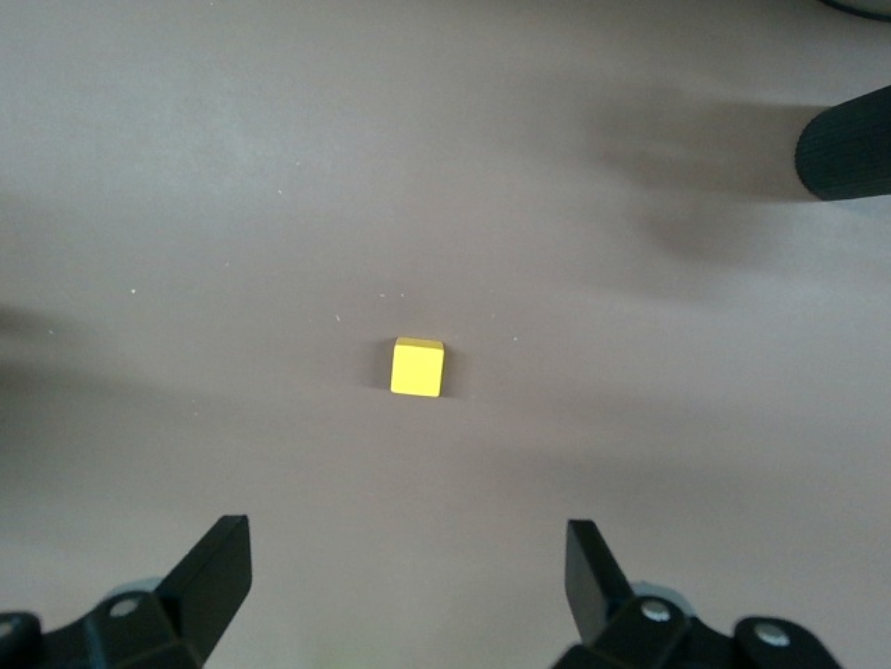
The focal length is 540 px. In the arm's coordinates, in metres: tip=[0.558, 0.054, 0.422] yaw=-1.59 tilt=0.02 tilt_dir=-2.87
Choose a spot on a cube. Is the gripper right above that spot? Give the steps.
Cube: at (415, 368)
Where the gripper would land: (432, 340)
Gap right in the image ≈ -0.018 m
Gap up in the image ≈ -0.024 m
Image right, in the arm's axes = (cos(yaw), sin(yaw)) = (cos(-1.59), sin(-1.59)) = (-0.019, -1.000)
Image up, in the arm's axes = (-sin(yaw), cos(yaw)) = (1.000, -0.019)
Move = gap right * image right + gap up * image up = -0.018 * (-0.019, -1.000) + (-0.024) * (1.000, -0.019) = (-0.024, 0.018) m
Goal = tip + move = (0.558, 0.054) + (-0.024, 0.018) = (0.534, 0.072) m
Distance to move = sqrt((-0.024)^2 + 0.018^2) = 0.030 m
Lined up (within 0.02 m)? 0.030 >= 0.02, so no
